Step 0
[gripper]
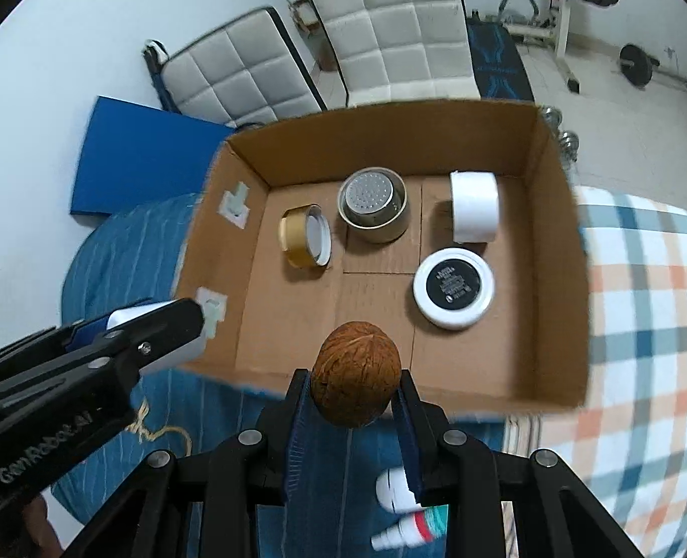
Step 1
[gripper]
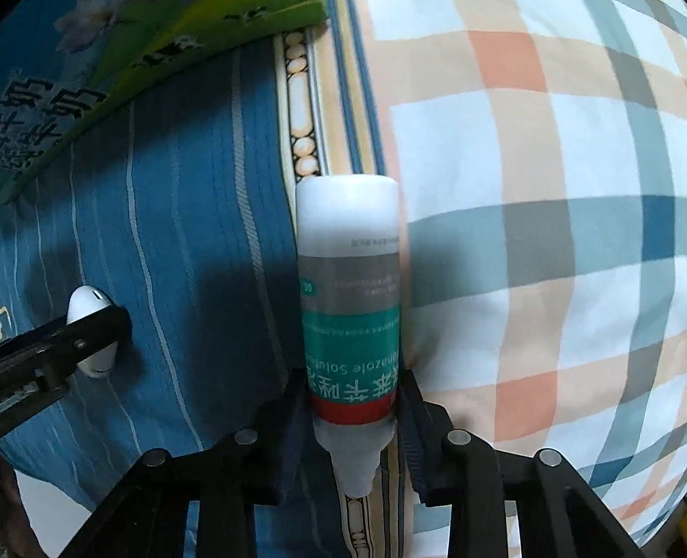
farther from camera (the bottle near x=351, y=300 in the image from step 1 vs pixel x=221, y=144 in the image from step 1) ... pixel x=221, y=144 in the image from step 1
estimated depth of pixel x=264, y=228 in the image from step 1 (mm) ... 125
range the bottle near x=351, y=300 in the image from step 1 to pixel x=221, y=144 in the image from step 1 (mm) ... 92
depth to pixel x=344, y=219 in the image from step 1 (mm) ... 83
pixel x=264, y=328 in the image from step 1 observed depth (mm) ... 133
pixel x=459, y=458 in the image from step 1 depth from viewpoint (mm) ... 61
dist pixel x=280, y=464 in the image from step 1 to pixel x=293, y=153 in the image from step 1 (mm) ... 109
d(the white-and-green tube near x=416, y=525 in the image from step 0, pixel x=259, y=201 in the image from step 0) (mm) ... 394
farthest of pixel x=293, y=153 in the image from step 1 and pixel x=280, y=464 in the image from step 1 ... pixel x=293, y=153 in the image from step 1
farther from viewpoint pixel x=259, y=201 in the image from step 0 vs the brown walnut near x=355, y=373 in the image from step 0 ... pixel x=259, y=201 in the image from step 0
